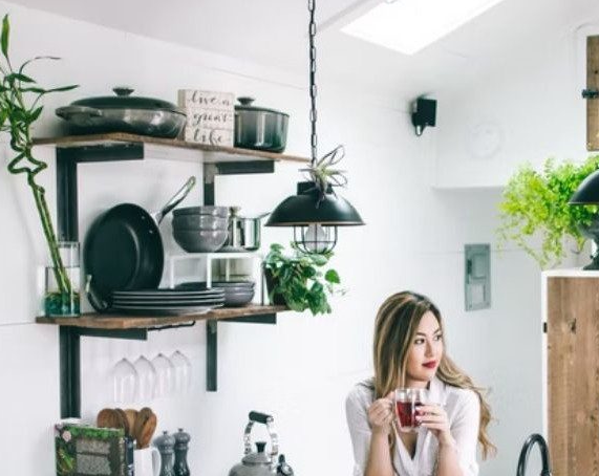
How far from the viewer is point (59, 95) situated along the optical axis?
3.06 m

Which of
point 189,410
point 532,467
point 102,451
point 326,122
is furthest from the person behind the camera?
point 532,467

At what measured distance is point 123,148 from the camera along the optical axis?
9.80 feet

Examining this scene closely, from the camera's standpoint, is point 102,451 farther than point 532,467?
No

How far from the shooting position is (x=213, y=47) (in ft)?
12.0

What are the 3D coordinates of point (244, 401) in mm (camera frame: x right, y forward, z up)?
(-206, 3855, -615)

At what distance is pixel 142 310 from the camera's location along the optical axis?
2953 mm

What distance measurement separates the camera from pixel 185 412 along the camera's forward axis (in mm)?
3550

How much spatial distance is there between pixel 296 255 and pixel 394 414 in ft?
2.80

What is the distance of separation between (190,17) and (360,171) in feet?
4.54

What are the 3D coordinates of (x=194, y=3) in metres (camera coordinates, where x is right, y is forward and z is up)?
(-0.34, 3.32, 0.75)

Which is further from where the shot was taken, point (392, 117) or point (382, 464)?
point (392, 117)

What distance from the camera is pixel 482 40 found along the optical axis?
180 inches

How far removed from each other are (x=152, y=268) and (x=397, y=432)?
970mm

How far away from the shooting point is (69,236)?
3.08m

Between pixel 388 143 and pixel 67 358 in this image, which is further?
pixel 388 143

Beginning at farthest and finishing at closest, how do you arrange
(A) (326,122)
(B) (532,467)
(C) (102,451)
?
1. (B) (532,467)
2. (A) (326,122)
3. (C) (102,451)

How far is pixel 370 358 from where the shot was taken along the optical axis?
4701 millimetres

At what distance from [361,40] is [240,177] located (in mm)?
748

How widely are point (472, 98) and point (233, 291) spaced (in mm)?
2175

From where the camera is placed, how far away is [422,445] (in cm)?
337

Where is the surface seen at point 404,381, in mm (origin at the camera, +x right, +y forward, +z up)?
(353, 3424, -482)

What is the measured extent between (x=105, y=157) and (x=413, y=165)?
89.2 inches
